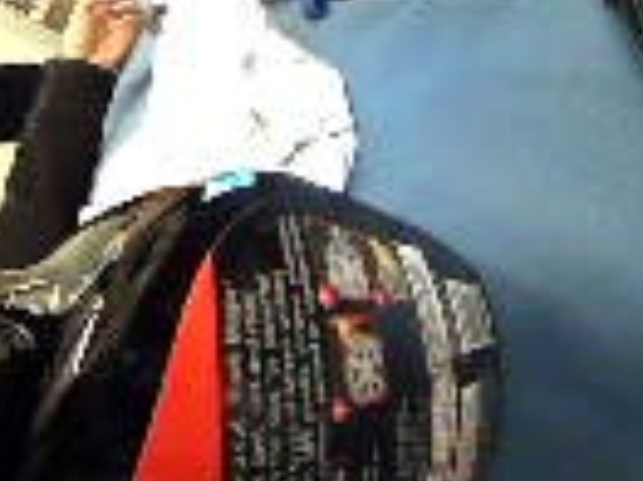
Looking at this photo, what's the depth of the spot at pixel (586,252)?
=> 120mm
closer one? the spot at pixel (581,198) / the spot at pixel (66,76)
=> the spot at pixel (581,198)
What's farther from the viewpoint: the spot at pixel (272,41) or the spot at pixel (562,100)?
=> the spot at pixel (272,41)
Taking depth into account, what's the distance between the spot at pixel (272,41) and the spot at pixel (625,159)?
=> 204mm
210mm — is the spot at pixel (625,159) closer than that to the camera? Return a boolean.
=> true
